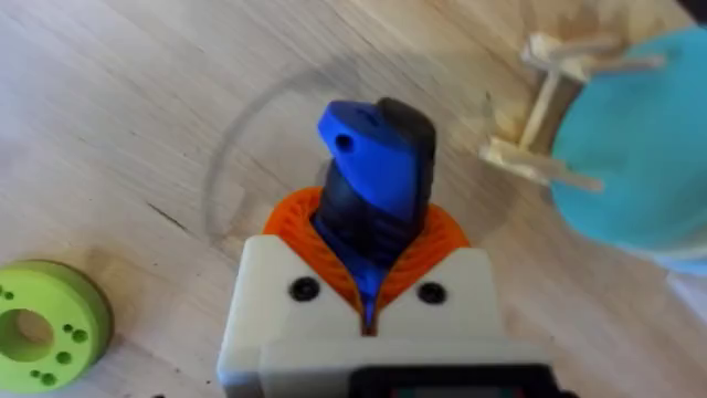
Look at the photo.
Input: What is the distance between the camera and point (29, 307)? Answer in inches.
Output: Approx. 10.1 inches.
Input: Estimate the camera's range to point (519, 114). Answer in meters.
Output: Approx. 0.278 meters.
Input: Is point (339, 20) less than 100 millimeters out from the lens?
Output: Nope.
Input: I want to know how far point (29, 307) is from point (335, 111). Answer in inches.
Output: Approx. 9.6 inches.
